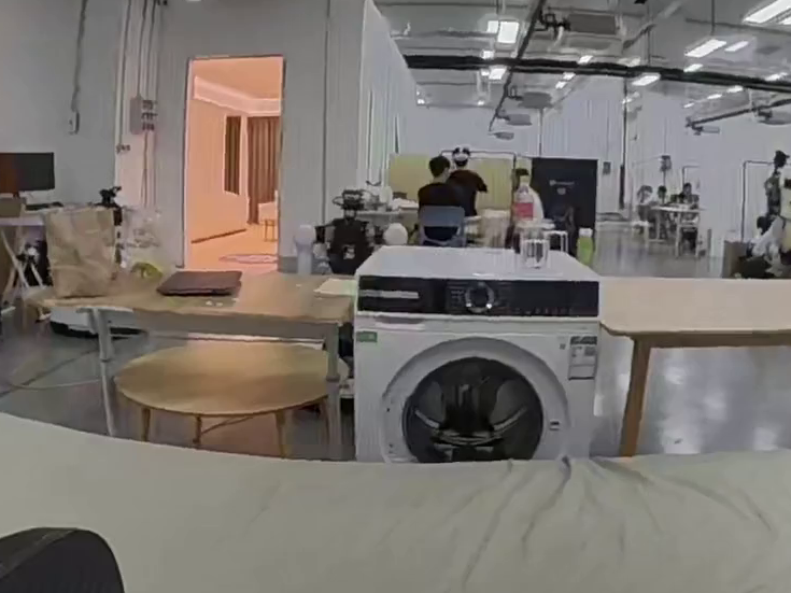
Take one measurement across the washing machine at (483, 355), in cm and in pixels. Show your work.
True size ~ 57.0 cm
Edge pixels: (356, 352), (597, 359)
Size in the image = sqrt((597 - 356)**2 + (359 - 352)**2) = 241 px
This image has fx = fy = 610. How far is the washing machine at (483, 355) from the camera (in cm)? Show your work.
Depth = focal length * true size / size in the image = 610 * 57.0 / 241 = 144.3 cm
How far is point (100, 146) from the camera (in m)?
5.417
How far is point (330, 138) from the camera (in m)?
6.230
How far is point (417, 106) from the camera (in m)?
8.135
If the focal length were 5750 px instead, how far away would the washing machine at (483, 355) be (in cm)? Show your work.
Depth = focal length * true size / size in the image = 5750 * 57.0 / 241 = 1360.0 cm
